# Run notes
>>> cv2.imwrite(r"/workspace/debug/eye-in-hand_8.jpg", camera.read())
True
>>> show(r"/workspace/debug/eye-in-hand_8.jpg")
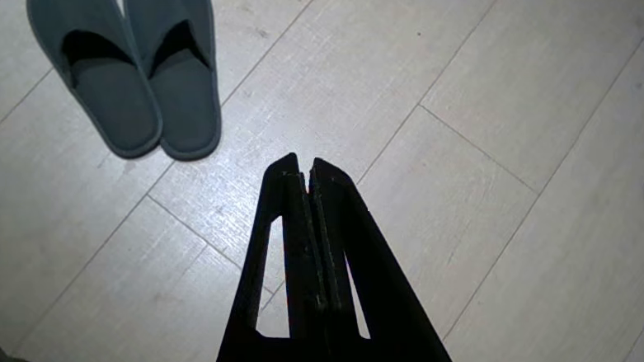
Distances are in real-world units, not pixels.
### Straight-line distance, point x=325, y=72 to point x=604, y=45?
Roughly 0.401 metres

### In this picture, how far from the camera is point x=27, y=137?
Roughly 0.623 metres

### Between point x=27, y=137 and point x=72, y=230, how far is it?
Roughly 0.132 metres

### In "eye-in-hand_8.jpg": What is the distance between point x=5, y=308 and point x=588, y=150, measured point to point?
Roughly 0.770 metres

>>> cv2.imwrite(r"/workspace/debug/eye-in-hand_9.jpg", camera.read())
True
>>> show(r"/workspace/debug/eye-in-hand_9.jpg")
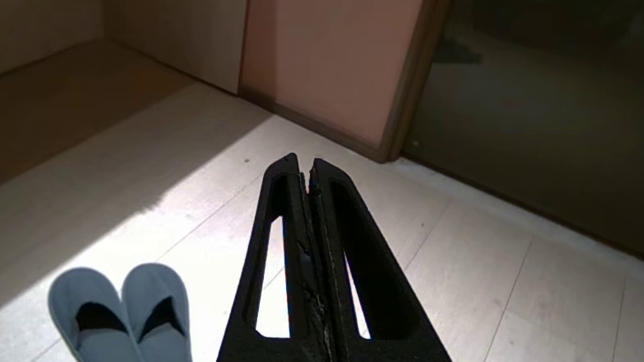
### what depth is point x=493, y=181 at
Roughly 1.341 metres

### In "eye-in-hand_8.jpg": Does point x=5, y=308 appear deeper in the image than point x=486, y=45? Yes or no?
No

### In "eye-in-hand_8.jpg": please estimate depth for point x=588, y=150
Roughly 0.752 metres

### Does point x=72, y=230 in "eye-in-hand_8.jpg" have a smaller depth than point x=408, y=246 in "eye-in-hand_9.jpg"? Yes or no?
Yes

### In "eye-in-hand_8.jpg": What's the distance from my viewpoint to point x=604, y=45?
Roughly 0.789 metres

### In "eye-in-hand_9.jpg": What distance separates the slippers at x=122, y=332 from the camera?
Roughly 0.830 metres

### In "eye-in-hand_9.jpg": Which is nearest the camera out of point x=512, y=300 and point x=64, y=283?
Point x=64, y=283

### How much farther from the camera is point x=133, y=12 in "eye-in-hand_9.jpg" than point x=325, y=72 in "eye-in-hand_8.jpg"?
0.821 metres

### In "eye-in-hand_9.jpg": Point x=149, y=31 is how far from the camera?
Roughly 1.537 metres

